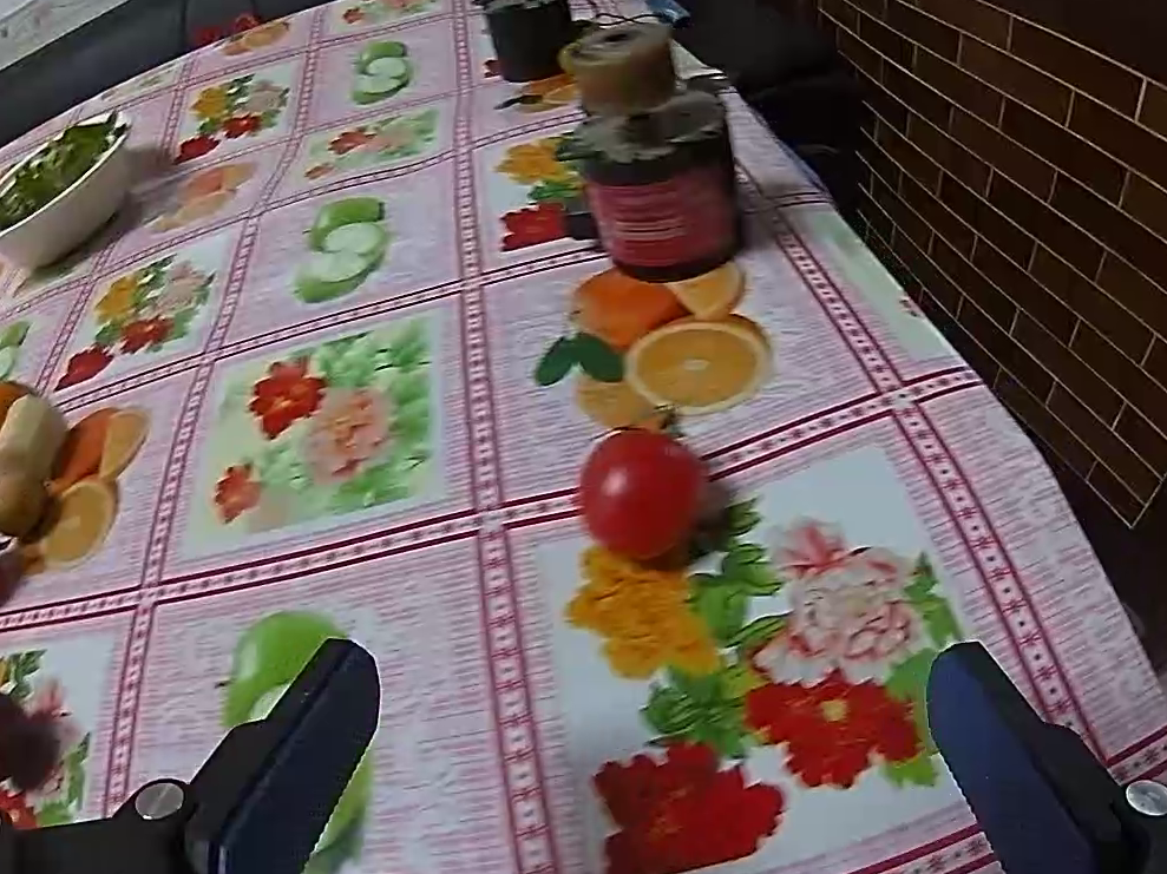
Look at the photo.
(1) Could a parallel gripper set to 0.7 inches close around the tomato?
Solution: no
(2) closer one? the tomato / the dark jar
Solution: The tomato is closer.
